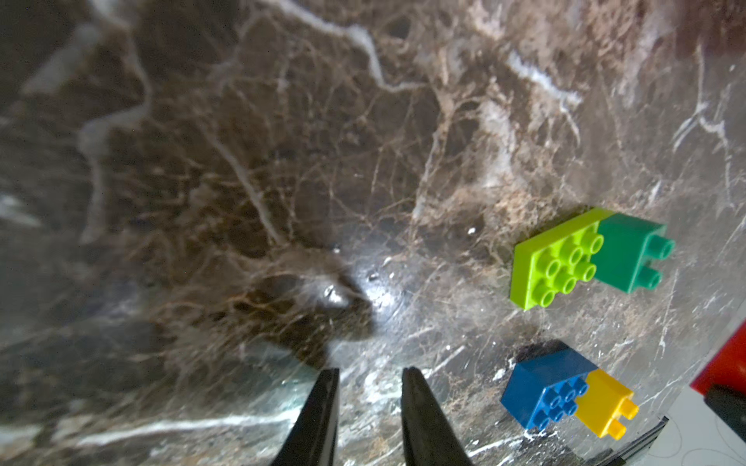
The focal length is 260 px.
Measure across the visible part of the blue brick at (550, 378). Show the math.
True span ≈ 6.3 cm
Edges: (524, 428), (566, 348)
Span in pixels = √((566 - 524)² + (428 - 348)²) = 90 px
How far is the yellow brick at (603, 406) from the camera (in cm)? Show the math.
True span ≈ 3.4 cm
Edges: (589, 428), (620, 383)
Span in pixels = √((620 - 589)² + (428 - 383)²) = 55 px
Distance from the camera = focal length × true span / span in pixels = 260 × 3.4 / 55 = 16.1 cm
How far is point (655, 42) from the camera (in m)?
0.119
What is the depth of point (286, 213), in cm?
7.5
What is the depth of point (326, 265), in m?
0.086
